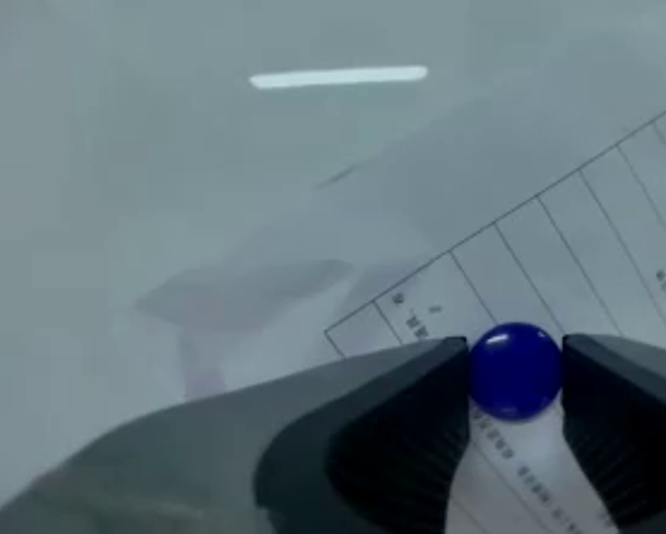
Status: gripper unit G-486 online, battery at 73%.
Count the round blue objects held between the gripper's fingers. One
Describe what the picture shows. A gripper with dark fingers holds a shiny round blue object above a pale, glossy surface, with a sheet of paper bearing ruled lines and printed text beneath.
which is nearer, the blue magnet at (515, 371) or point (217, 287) the blue magnet at (515, 371)
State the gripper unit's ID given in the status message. The gripper unit's ID is G-486.
